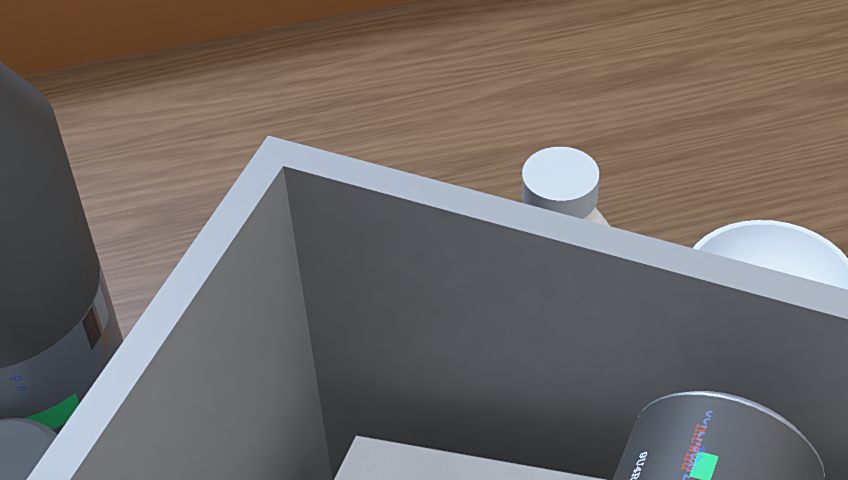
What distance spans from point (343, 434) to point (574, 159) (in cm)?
16.9

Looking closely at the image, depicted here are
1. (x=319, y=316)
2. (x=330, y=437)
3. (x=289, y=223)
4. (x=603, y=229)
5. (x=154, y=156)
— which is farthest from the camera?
(x=154, y=156)

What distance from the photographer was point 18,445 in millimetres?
571

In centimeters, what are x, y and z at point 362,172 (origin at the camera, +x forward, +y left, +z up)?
(54.1, 2.2, 2.5)

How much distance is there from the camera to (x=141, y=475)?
502mm

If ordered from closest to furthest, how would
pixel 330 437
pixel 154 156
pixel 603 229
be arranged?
pixel 603 229 < pixel 330 437 < pixel 154 156

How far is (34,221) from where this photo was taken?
0.536 m

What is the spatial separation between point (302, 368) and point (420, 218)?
0.377ft

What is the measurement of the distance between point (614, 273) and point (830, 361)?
78 mm

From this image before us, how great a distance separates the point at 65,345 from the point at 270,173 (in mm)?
114

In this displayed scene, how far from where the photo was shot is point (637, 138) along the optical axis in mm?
866

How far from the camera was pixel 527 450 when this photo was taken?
2.012 feet

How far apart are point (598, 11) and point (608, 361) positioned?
44.1 centimetres

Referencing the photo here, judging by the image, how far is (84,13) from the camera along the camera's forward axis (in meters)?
0.907

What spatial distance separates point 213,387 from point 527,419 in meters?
0.133

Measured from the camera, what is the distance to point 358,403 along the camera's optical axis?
0.639 m

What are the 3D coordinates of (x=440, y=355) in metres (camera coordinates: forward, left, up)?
(0.590, -0.007, -0.046)

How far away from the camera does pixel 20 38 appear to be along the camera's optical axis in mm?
908

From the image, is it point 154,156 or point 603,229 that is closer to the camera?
point 603,229

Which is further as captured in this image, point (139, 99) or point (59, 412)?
point (139, 99)

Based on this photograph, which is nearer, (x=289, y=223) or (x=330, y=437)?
(x=289, y=223)

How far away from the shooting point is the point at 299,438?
2.094 ft

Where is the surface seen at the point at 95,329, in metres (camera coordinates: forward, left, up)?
(0.598, 0.132, -0.036)
